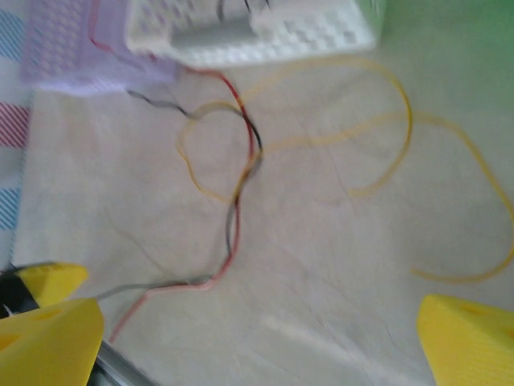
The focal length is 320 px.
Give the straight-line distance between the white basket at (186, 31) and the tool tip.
The gap is 213 mm.
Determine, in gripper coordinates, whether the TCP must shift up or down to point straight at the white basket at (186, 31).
Move the gripper up.
